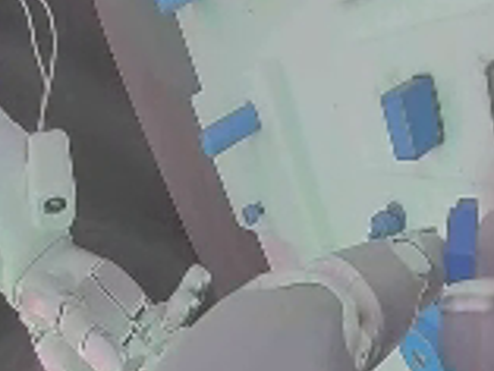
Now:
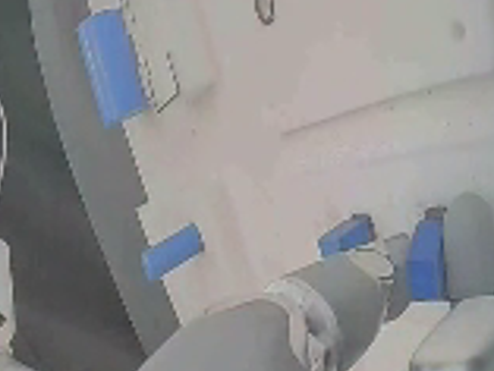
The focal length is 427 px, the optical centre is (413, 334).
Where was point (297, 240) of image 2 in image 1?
[355, 109]
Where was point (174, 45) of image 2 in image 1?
out of view
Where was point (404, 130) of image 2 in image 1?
out of view
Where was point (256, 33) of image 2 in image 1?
out of view
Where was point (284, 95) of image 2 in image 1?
out of view
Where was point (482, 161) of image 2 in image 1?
out of view
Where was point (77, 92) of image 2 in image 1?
out of view
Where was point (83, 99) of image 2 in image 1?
out of view
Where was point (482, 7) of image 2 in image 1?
out of view
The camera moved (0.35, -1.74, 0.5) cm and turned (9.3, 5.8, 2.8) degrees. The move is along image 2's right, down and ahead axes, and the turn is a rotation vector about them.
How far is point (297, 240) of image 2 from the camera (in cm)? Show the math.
Match in image 1: (355, 109)
Lens distortion: too large to triangulate
Depth by eye ≈ 18.9 cm
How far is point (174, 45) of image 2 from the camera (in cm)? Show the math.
Match in image 1: out of view, so can't triangulate
Depth by eye ≈ 16.8 cm
